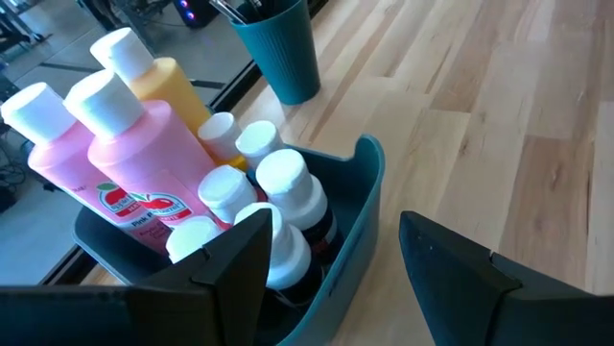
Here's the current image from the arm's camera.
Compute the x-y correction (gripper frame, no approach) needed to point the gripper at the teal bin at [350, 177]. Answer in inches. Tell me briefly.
It's 0.8 in right and 0.9 in down.
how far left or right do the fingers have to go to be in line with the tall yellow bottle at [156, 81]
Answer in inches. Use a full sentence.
The side offset from the fingertips to the tall yellow bottle at [156, 81] works out to 4.1 in left.
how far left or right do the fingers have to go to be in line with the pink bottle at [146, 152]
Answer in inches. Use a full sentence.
The side offset from the fingertips to the pink bottle at [146, 152] works out to 3.6 in left.
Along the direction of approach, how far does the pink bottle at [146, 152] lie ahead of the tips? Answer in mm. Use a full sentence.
Only counting the approach direction, the pink bottle at [146, 152] is forward of the fingertip plane by 50 mm.
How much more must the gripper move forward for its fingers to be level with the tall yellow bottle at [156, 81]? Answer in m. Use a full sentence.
Looking down the gripper's axis, the fingertips are behind the tall yellow bottle at [156, 81] by 0.103 m.
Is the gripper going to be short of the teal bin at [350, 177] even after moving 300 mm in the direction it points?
no
